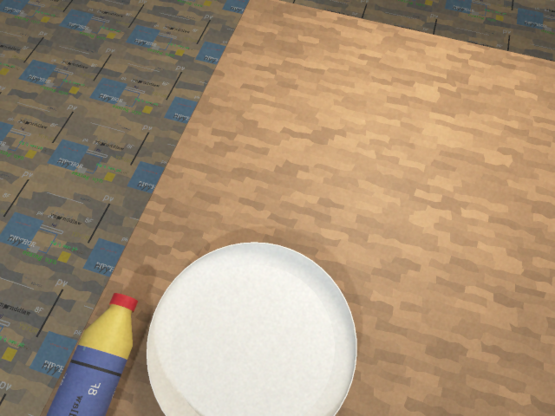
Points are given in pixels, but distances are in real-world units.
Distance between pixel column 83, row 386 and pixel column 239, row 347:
17.0cm
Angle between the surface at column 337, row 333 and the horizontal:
26 deg
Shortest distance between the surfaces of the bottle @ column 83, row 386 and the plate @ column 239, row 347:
1.7cm
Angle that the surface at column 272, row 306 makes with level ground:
0 deg
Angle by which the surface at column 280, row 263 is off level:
28 deg
